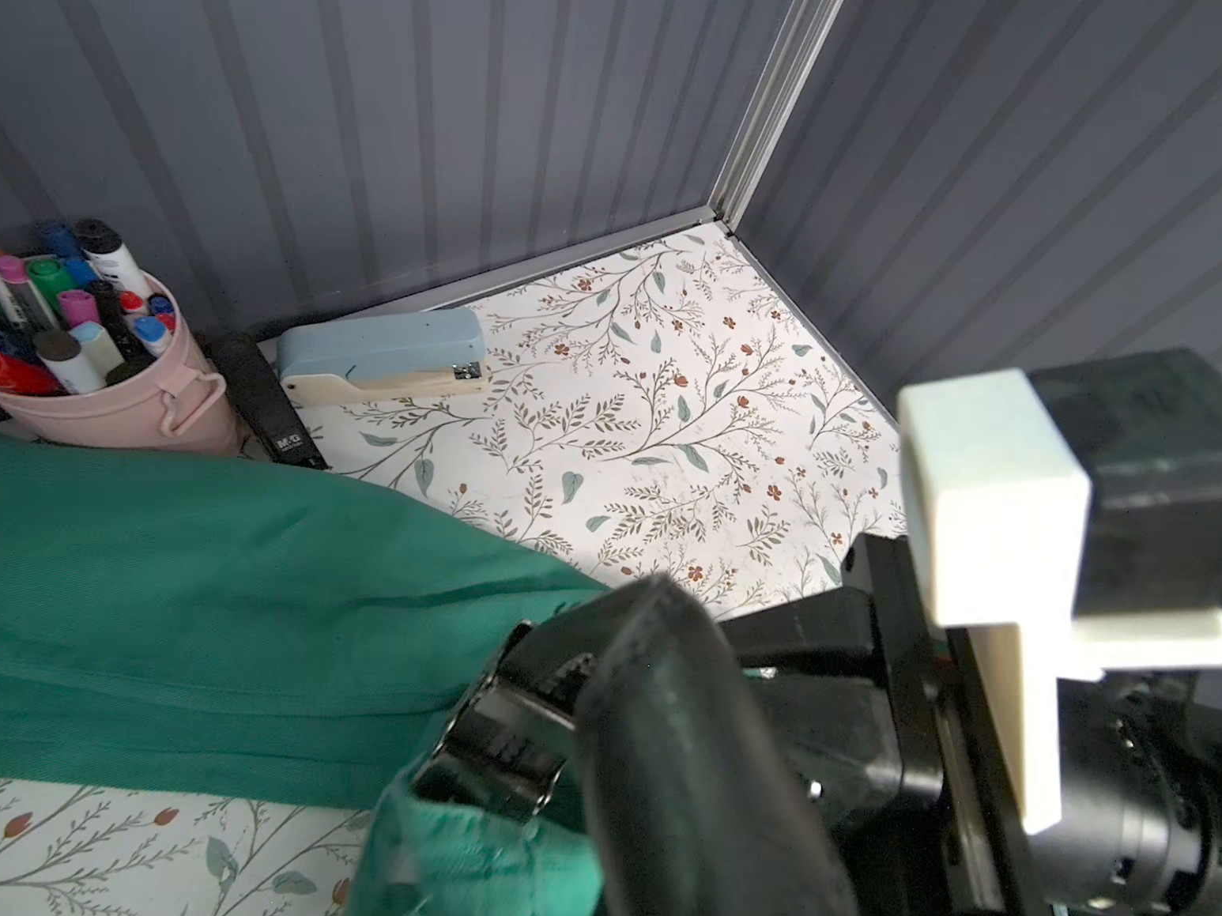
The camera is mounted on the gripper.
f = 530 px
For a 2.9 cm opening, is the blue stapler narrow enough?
nope
